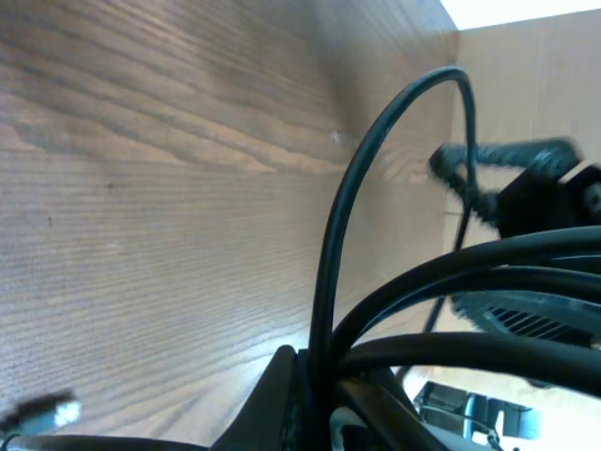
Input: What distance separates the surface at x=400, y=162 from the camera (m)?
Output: about 0.651 metres
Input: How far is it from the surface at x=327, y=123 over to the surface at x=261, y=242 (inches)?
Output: about 6.5 inches
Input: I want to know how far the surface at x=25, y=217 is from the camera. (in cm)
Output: about 21.6 centimetres
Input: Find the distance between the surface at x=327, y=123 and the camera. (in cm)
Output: about 45.2 centimetres
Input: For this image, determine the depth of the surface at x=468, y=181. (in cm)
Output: about 22.8 centimetres
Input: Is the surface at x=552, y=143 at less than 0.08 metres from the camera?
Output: no
